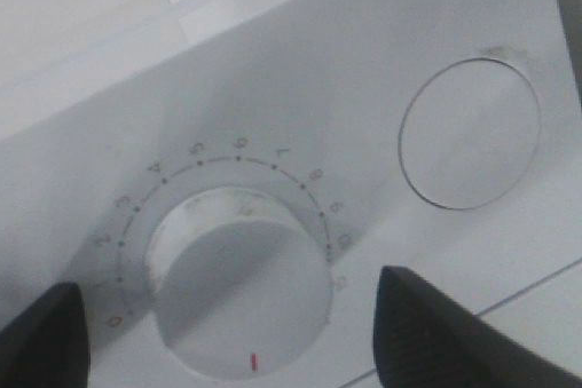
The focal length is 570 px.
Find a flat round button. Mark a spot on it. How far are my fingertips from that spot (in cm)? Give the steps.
Where the fingertips would meet: at (216, 317), depth ≈ 12.0 cm
Flat round button: at (470, 133), depth ≈ 13.1 cm
Ahead = object depth − fingertip depth = 13.1 − 12.0 = 1.1 cm
Right of the fingertips ≈ 5.7 cm
Down from the fingertips ≈ -3.9 cm
Straight-line distance = √(ahead² + right² + down²) = √(1.1² + 5.7² + (-3.9)²) = 7.0 cm
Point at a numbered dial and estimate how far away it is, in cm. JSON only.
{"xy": [238, 280], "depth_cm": 11.3}
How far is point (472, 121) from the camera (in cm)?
13.0
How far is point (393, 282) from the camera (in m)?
0.111
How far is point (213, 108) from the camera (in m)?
0.119
